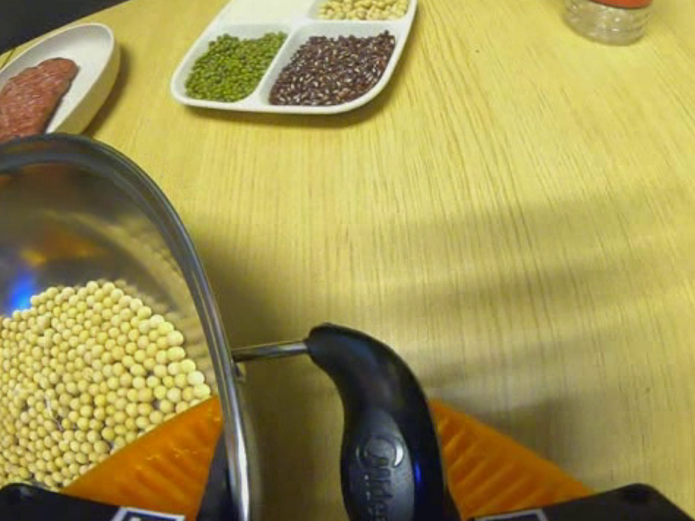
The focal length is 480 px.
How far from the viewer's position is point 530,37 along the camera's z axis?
0.264 meters

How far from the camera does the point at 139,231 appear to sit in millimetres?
164

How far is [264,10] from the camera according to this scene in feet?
1.036

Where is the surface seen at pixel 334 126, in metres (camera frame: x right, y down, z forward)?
(-0.007, -0.088, 0.262)

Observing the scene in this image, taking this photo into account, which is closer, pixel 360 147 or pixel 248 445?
pixel 248 445

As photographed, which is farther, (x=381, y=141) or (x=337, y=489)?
(x=381, y=141)

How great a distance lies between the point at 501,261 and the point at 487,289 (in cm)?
1.6

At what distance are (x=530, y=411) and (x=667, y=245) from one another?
109 millimetres

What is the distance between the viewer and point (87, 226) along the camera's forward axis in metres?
0.181

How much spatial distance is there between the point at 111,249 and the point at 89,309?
0.142 feet

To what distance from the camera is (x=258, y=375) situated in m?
0.203

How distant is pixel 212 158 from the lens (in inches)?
10.74

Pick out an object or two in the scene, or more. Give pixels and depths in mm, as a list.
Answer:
- pot [18,248]: 195 mm
- wooden table [632,218]: 195 mm

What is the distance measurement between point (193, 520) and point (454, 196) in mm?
194

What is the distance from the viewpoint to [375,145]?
0.249m

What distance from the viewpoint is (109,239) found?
7.14 inches

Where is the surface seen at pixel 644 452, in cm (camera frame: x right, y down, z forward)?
(12.0, 9.4, 14.9)

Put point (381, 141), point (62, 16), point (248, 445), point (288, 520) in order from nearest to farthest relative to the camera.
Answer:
point (248, 445) < point (288, 520) < point (381, 141) < point (62, 16)
